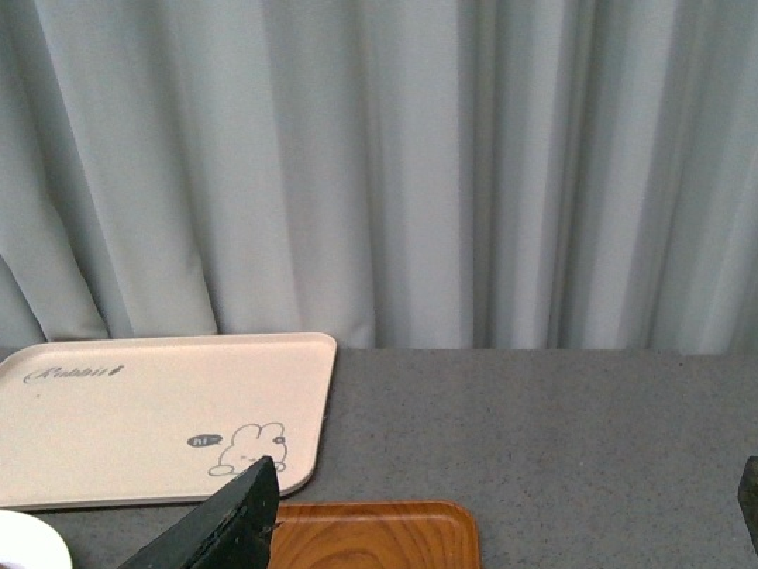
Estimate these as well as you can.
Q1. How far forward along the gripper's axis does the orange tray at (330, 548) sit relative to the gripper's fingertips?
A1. 21.8 centimetres

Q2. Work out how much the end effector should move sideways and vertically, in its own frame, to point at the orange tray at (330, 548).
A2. Left 10.2 centimetres; down 28.2 centimetres

